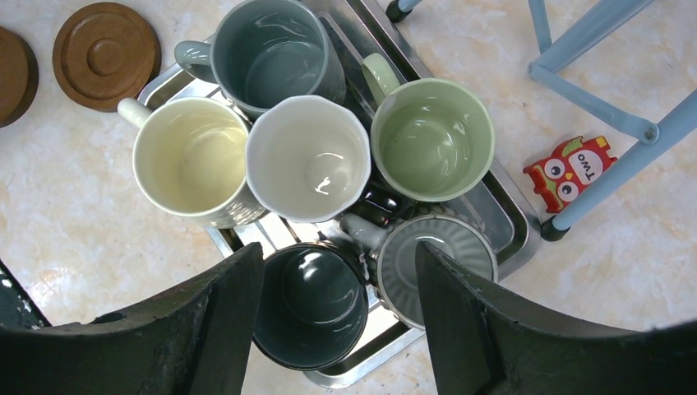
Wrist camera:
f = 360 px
### Can you see if the tray at pixel (495, 206) is left of the fingertips?
Options: Yes | No
No

### Can you see if the brown coaster at pixel (18, 59) is left of the fingertips?
Options: Yes | No
Yes

### Can you see if the red owl tag at pixel (562, 173) is left of the fingertips?
Options: No | Yes
No

### Ignoring left-right and up-down, how far ahead of the fingers along the gripper's axis is the red owl tag at pixel (562, 173)?
Options: 0.137 m | 0.071 m
0.137 m

### what is distance of the brown coaster at pixel (18, 59) to the camera
Options: 0.361 m | 0.235 m | 0.555 m
0.361 m

### How far does the hand need to go straight ahead to be even with the tray at pixel (495, 206)?
Options: 0.063 m | 0.531 m | 0.128 m | 0.261 m
0.128 m

